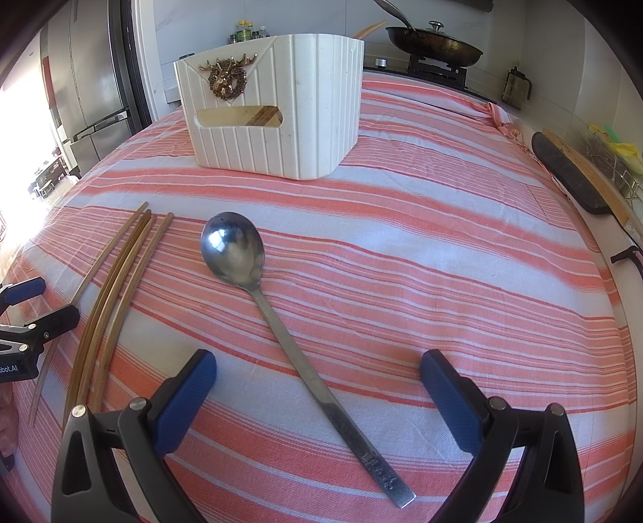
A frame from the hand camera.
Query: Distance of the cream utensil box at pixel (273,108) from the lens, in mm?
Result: 153mm.
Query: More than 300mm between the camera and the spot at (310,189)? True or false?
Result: False.
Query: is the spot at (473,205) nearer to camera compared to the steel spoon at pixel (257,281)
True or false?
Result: False.
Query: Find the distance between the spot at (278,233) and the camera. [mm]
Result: 157mm.
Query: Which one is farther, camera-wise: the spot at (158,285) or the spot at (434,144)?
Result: The spot at (434,144).
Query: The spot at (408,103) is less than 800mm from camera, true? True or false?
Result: True.
